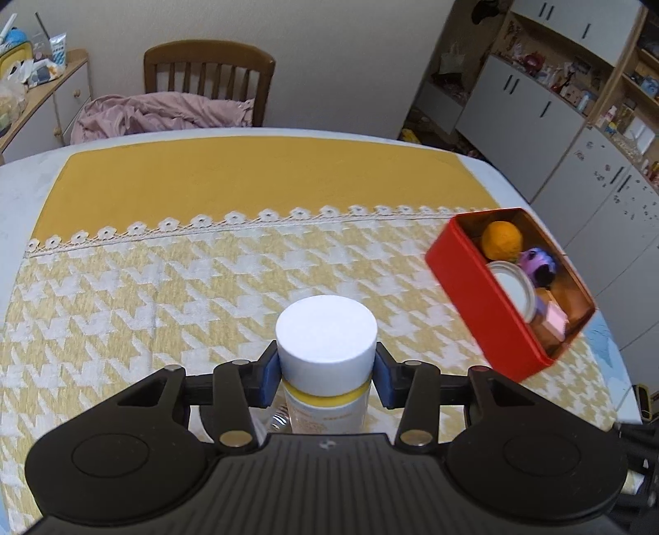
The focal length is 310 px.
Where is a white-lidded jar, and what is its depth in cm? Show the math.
Location: (325, 335)
Opposite edges: (280, 364), (372, 364)
Size in the image = 372 - 280 = 92 px
Actual size ≈ 3.8 cm
Distance from the camera = focal length · actual size / size in the image = 310 · 3.8 / 92 = 12.8 cm
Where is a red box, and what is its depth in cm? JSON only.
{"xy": [513, 352], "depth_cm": 24.1}
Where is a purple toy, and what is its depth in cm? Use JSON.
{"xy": [536, 262], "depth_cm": 31.3}
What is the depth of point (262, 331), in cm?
24.0
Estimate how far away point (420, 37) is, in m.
0.908
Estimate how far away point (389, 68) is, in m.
1.010
